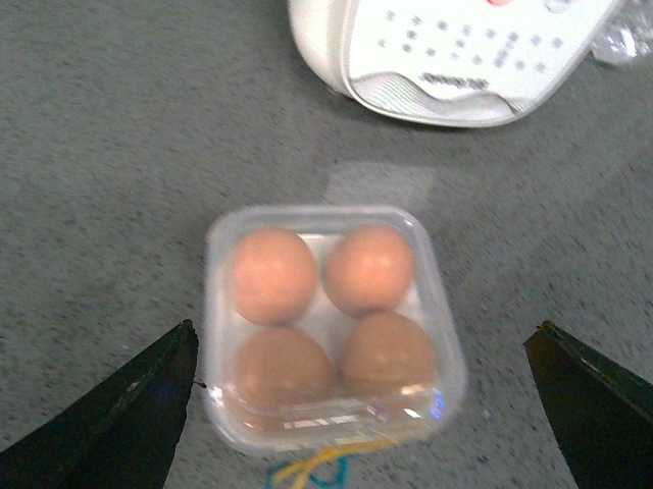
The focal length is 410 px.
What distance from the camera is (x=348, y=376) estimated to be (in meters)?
0.160

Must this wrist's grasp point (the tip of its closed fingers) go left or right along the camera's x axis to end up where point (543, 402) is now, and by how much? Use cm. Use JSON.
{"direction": "right", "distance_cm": 4.3}

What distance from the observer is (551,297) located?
25.6 cm

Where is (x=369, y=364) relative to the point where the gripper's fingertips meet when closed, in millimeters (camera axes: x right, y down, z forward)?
(8, 22, 54)

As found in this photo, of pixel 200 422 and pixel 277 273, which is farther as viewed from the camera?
pixel 200 422

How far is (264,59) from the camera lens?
12.93 inches

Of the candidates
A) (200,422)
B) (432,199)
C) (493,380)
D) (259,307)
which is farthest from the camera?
(432,199)

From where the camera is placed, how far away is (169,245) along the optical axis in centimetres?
22.7

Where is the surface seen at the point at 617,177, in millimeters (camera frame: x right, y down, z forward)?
(241, -61, 333)

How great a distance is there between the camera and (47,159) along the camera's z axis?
243mm

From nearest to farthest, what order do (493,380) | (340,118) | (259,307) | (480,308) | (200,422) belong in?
1. (259,307)
2. (200,422)
3. (493,380)
4. (480,308)
5. (340,118)

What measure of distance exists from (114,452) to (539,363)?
92 millimetres

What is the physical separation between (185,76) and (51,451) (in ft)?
0.974

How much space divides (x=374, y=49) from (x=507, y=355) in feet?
0.638

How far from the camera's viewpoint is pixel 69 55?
0.295 m

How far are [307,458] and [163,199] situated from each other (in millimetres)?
164

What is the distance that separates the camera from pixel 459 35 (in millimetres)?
236

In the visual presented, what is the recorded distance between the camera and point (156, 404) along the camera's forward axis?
0.080m

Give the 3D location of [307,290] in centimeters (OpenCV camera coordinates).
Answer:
(-0.8, 1.6, 16.8)

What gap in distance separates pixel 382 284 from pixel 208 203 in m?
0.127

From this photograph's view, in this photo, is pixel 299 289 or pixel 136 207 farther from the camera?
pixel 136 207

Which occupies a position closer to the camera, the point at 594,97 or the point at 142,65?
the point at 142,65

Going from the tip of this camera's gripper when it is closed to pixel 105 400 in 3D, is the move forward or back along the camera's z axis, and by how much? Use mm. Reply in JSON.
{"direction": "back", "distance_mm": 31}

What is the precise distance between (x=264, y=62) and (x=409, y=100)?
128 millimetres

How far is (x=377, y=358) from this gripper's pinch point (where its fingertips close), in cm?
5.9

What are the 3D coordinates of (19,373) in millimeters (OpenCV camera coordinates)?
(-137, 55, 181)

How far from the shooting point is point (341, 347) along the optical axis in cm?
17.1
